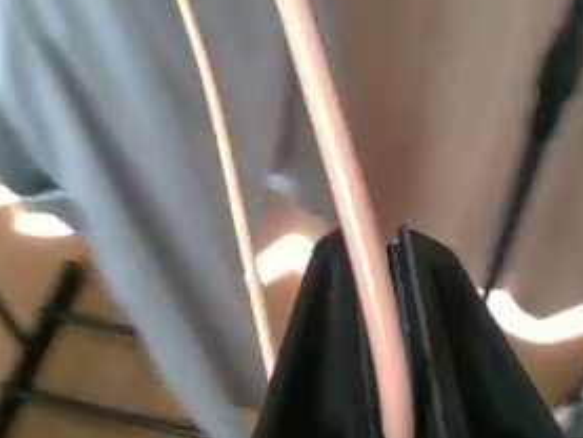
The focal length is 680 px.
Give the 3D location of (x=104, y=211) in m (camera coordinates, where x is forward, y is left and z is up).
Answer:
(0.452, 0.120, 0.004)

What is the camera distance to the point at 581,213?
0.989 meters

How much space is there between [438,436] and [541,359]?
1.158 metres

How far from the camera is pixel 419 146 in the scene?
0.932m

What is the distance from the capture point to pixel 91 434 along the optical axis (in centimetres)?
109.8

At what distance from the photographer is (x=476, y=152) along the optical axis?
36.21 inches

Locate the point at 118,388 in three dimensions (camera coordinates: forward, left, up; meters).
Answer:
(1.140, 0.285, -0.283)

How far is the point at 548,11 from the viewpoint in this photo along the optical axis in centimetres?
73.0

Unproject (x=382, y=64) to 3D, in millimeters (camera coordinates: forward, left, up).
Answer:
(828, -109, 181)

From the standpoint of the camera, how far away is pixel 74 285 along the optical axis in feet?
4.038

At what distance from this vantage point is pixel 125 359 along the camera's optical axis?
3.824 ft

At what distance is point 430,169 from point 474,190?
7.6 cm

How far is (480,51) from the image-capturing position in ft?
2.585

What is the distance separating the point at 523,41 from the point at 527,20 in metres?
0.029

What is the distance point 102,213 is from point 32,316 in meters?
0.829

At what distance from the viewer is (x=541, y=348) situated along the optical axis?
115.2 centimetres
